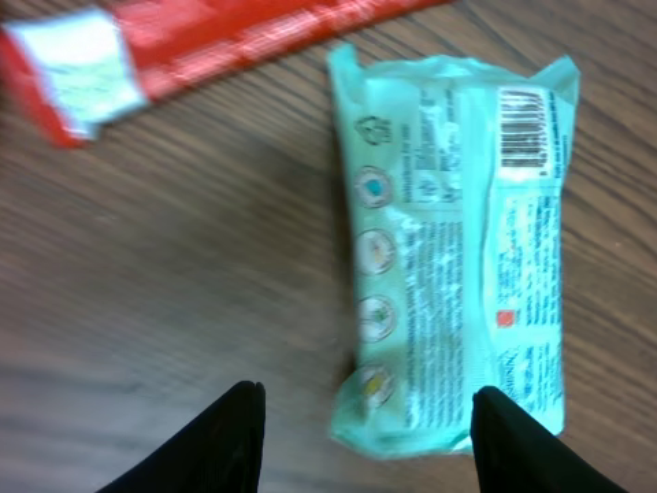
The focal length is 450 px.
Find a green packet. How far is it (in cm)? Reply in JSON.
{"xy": [455, 129], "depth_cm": 13.1}
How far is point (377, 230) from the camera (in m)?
0.127
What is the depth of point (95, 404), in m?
0.148
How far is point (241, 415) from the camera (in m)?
0.080
